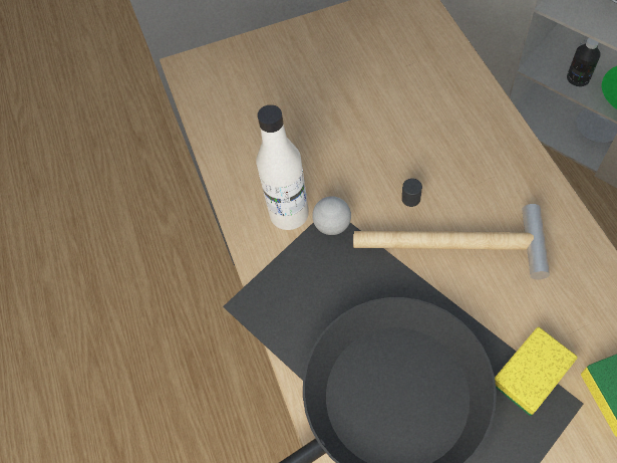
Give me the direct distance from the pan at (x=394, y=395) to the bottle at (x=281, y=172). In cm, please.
roughly 33 centimetres
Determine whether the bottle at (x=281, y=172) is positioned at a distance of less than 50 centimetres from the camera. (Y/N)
N
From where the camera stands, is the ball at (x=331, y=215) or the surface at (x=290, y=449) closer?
the ball at (x=331, y=215)
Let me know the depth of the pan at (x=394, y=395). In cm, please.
roughly 85 centimetres
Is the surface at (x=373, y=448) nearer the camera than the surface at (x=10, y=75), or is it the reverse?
the surface at (x=373, y=448)
